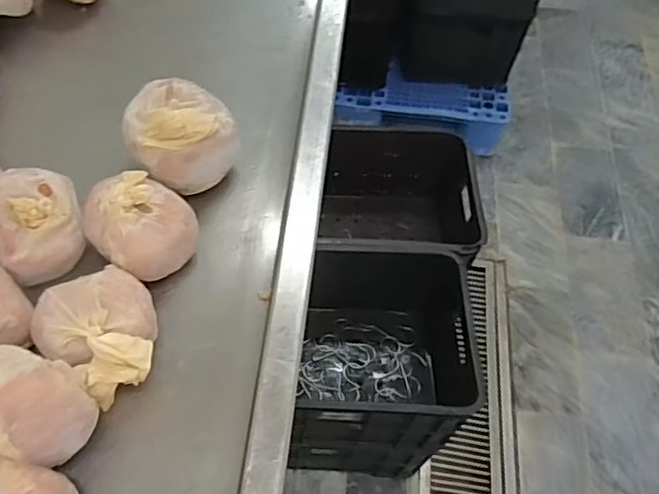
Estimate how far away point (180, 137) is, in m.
0.650
